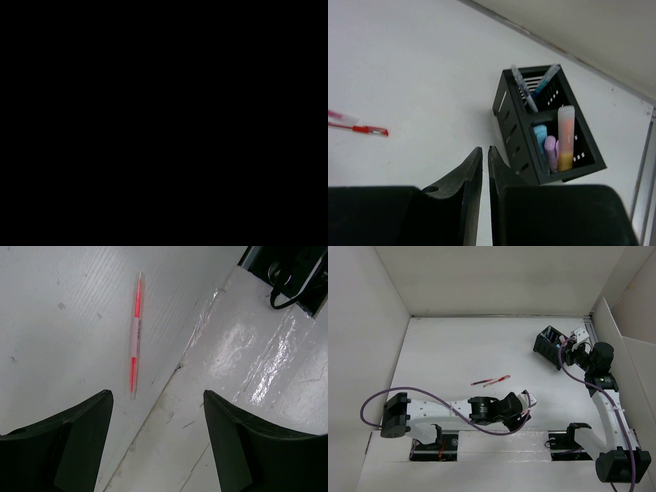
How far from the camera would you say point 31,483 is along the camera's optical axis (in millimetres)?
63

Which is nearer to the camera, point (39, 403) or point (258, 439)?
point (258, 439)

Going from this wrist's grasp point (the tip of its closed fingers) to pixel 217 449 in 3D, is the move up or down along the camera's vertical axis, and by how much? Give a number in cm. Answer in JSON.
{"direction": "down", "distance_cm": 2.7}

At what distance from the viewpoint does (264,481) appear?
0.06 meters

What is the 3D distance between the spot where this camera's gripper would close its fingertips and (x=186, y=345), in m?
0.12

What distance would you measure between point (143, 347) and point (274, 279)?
0.18 metres

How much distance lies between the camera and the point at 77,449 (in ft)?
0.29

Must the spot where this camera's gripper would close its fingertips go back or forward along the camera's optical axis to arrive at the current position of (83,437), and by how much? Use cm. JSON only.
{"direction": "back", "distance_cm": 5.3}

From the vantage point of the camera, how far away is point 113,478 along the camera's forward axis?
10.81 inches

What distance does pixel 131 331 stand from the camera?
0.25m

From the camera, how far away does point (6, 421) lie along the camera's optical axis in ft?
0.83

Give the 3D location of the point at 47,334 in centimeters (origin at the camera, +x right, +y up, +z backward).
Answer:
(-14.3, 4.5, -24.0)

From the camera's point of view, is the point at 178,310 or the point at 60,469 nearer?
the point at 60,469

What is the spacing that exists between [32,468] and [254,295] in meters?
0.28

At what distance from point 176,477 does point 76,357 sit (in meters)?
0.21

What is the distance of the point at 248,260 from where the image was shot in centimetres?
24.5

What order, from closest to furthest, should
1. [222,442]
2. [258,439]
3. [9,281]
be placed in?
[258,439]
[222,442]
[9,281]

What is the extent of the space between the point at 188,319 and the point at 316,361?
18.4 centimetres

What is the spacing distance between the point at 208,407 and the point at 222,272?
0.19 meters

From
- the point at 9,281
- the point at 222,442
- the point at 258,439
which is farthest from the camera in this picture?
the point at 9,281

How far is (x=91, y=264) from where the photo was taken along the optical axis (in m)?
0.23

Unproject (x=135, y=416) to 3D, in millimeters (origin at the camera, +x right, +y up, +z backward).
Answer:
(-39, -59, -264)

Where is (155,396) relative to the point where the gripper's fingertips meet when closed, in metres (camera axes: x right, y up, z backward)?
(-0.007, -0.016, -0.112)

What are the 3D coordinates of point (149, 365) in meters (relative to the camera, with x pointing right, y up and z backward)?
(-0.021, 0.008, -0.255)

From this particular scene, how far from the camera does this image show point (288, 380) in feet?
0.89

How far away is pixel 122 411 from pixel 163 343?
104 mm

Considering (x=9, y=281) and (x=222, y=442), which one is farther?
(x=9, y=281)
